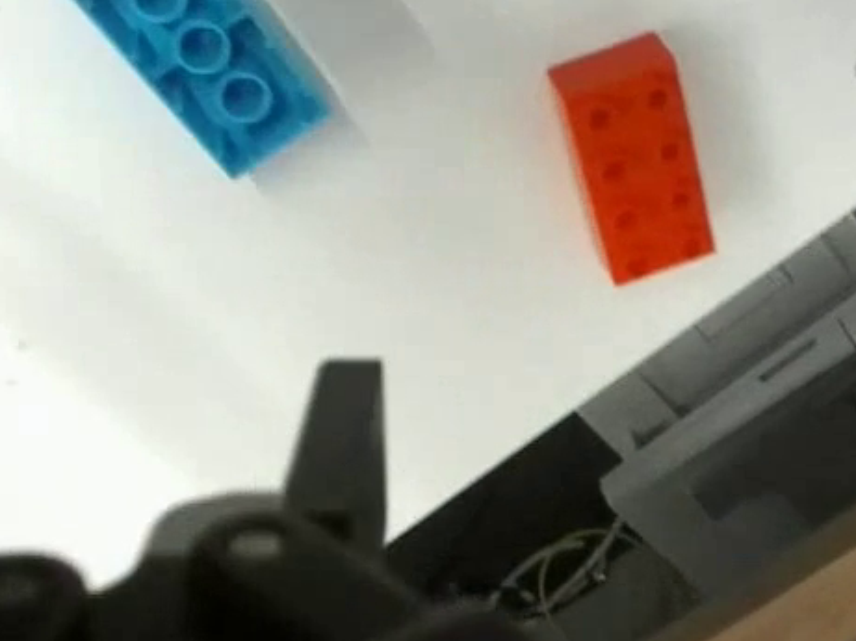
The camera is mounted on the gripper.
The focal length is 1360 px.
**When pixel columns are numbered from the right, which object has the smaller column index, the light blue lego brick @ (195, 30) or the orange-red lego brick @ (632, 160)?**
the orange-red lego brick

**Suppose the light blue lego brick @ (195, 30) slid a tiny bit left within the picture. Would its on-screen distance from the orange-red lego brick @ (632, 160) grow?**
yes

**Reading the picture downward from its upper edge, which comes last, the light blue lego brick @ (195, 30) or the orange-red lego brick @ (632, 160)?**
the orange-red lego brick

